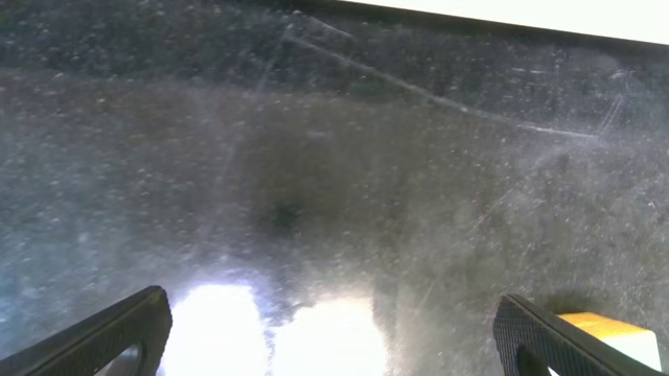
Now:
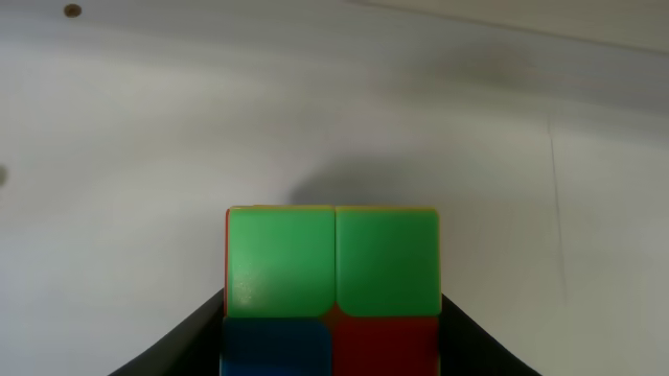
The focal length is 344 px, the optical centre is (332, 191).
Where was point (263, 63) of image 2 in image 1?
out of view
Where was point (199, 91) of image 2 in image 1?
out of view
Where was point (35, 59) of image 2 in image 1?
out of view
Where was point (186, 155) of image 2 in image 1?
out of view
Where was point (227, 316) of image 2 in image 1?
on the gripper
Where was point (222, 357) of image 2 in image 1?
on the gripper
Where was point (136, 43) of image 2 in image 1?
out of view
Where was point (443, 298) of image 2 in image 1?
on the gripper
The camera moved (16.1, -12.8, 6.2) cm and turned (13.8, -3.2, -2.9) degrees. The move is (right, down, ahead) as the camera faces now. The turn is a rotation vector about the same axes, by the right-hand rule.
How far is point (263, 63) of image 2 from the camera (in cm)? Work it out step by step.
Same point in image 1: out of view, so can't triangulate
Depth: about 18.6 cm
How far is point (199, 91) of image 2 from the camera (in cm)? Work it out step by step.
Same point in image 1: out of view, so can't triangulate
Depth: about 17.7 cm
